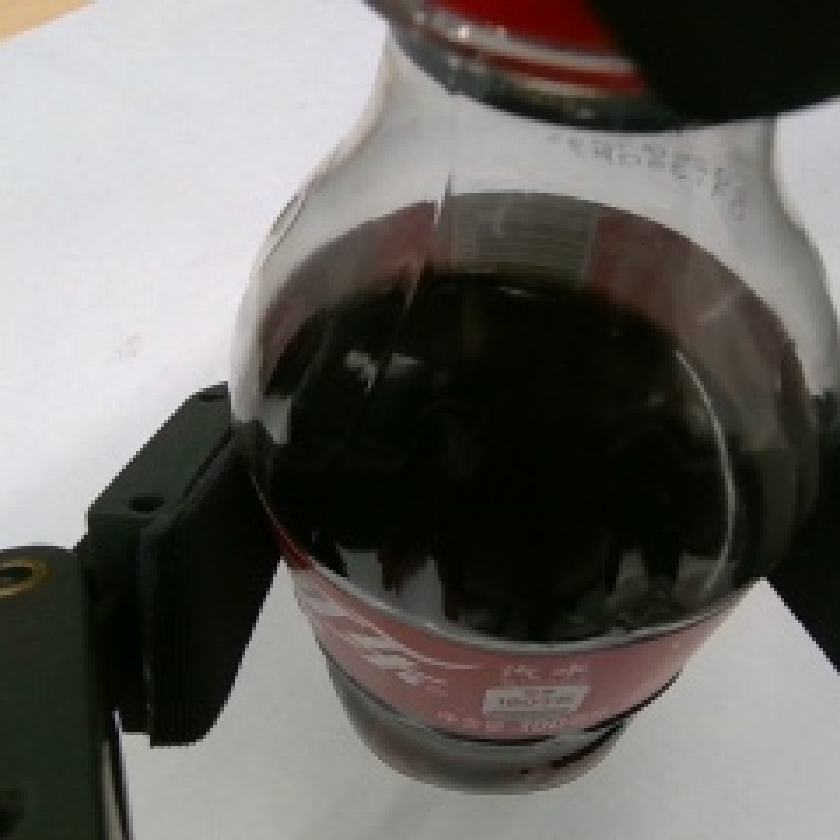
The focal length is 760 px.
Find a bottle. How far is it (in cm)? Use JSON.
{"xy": [537, 404], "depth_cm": 6.6}
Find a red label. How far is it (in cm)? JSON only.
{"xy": [502, 694], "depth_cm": 8.0}
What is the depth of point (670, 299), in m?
0.065
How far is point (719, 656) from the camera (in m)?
0.217
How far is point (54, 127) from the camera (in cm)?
34.4
